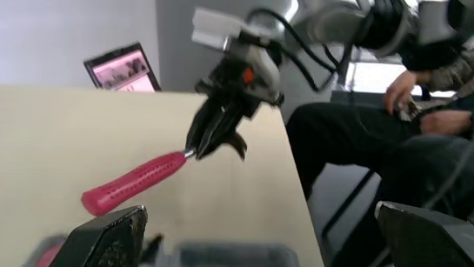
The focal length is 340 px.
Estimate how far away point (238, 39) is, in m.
0.300
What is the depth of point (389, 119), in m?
1.073
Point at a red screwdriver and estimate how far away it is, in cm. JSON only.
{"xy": [100, 200], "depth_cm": 24.5}
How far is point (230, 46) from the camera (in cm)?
30.3
